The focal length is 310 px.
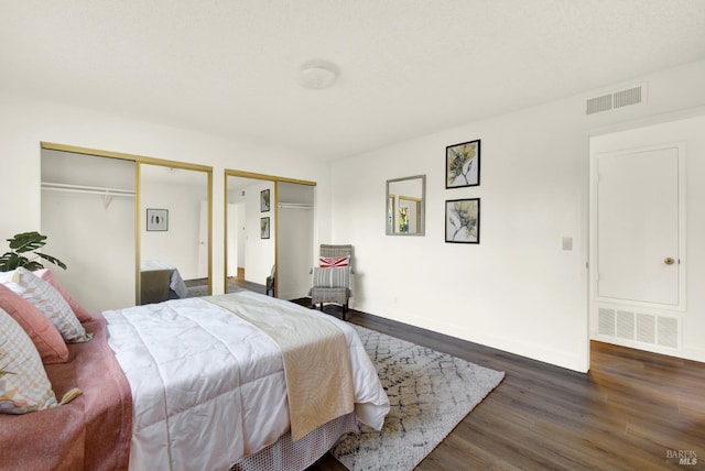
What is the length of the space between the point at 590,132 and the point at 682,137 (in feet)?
4.22

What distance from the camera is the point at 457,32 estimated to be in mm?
1941

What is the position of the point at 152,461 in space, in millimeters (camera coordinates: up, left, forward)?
(-821, 725, 1128)

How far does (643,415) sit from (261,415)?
8.27 feet

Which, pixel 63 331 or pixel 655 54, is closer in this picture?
pixel 63 331

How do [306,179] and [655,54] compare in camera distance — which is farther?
[306,179]

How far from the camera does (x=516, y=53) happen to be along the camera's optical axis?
2156 mm

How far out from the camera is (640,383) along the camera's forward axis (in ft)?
8.41

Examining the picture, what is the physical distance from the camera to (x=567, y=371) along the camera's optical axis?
2.79m

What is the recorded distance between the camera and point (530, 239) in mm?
3096

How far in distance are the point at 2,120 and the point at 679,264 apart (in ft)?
21.5

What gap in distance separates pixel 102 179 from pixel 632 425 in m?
4.97

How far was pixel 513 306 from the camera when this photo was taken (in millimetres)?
3221

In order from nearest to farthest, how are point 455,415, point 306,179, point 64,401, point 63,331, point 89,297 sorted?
1. point 64,401
2. point 63,331
3. point 455,415
4. point 89,297
5. point 306,179

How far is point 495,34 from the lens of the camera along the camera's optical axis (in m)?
1.96

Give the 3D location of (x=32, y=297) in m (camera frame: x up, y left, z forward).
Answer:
(-0.32, 1.67, 1.62)

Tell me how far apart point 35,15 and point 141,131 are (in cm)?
174

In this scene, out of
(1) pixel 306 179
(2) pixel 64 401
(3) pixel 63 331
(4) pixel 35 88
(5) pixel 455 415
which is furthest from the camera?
(1) pixel 306 179

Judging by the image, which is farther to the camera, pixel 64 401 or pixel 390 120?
pixel 390 120

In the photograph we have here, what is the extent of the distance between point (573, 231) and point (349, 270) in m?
2.76

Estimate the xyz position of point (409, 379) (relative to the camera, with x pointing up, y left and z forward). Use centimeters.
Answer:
(-120, -47, 260)

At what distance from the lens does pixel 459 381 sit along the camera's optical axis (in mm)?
2562

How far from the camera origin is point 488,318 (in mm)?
3414
